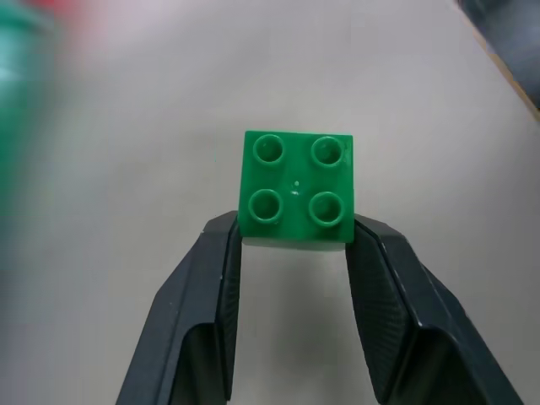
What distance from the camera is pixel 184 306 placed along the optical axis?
6.2 centimetres

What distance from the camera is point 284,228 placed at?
0.086m

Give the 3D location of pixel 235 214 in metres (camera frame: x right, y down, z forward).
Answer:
(-0.009, 0.003, 0.091)

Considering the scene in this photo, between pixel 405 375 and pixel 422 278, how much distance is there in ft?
0.063

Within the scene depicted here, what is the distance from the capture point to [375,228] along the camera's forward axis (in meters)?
0.083

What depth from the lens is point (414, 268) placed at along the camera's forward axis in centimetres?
6.8

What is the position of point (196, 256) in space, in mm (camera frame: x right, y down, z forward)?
(-16, 11, 72)

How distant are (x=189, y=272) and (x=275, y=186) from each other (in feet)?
0.108

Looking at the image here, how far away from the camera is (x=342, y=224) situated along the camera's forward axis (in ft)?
0.287

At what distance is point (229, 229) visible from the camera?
8.0 centimetres

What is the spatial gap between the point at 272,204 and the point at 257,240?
0.011 m

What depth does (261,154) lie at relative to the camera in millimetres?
93

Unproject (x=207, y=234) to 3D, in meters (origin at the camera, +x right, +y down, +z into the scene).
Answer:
(-0.015, 0.007, 0.079)

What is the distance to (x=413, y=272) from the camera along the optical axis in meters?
0.068

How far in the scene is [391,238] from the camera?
0.077 metres

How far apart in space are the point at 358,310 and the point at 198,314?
0.043 meters
